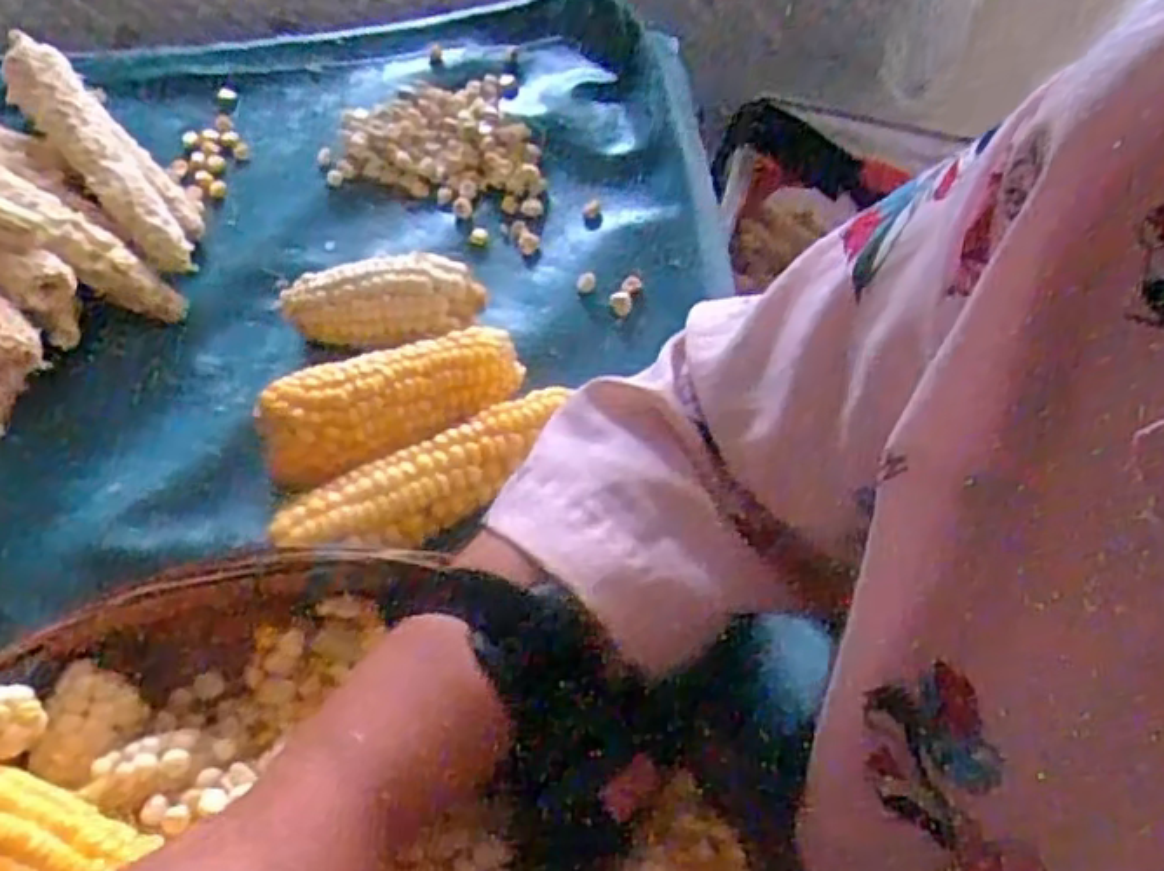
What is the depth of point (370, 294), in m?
0.50
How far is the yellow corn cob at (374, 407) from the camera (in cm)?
49.2
